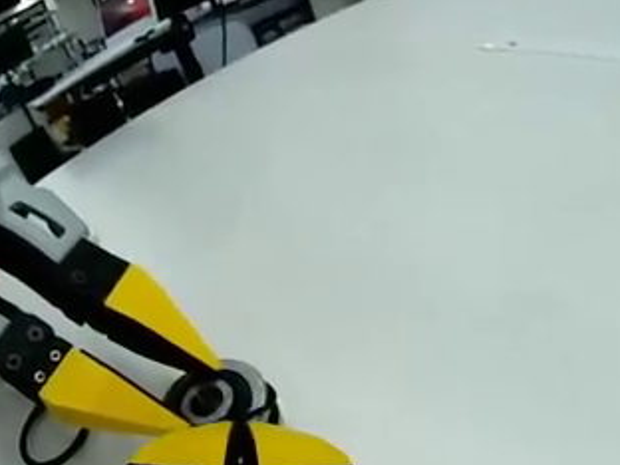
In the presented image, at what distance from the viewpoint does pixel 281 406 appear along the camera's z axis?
149 mm

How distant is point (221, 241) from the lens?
9.68 inches

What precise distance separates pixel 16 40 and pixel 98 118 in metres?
0.96

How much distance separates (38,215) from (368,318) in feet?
0.46

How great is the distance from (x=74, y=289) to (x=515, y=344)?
0.16 m

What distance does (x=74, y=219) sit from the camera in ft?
0.46

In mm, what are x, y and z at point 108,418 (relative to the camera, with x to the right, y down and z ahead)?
(-59, 58, 109)

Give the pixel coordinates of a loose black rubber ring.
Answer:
(52, 442)

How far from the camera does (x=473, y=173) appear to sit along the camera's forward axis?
9.11 inches

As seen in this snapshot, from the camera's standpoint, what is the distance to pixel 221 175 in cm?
31.8

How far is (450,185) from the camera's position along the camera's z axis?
22.9cm

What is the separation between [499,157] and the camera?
0.24 meters

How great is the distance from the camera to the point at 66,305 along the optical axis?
0.14m

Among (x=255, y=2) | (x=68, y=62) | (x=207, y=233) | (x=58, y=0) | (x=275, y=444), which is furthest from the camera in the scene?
(x=58, y=0)

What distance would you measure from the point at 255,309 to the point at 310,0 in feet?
6.92

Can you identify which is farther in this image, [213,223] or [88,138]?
[88,138]

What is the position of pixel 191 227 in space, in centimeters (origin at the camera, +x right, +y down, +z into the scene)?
(-7.7, -0.3, 26.9)

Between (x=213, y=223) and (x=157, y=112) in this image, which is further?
(x=157, y=112)
